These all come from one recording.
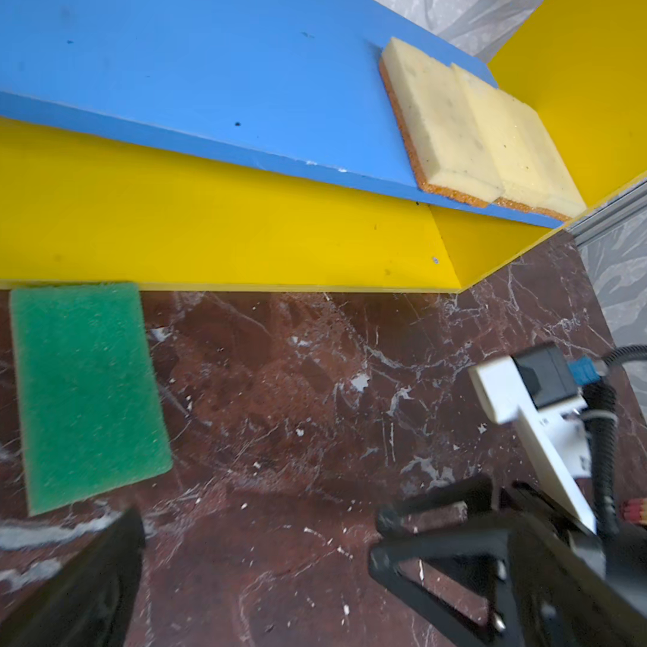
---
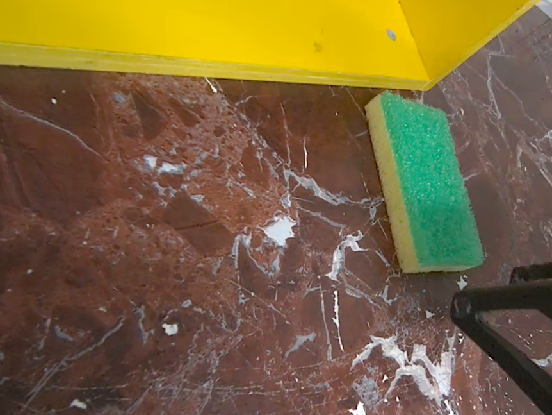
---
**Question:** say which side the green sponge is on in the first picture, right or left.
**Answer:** left

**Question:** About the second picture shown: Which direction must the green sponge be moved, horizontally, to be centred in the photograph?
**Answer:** left

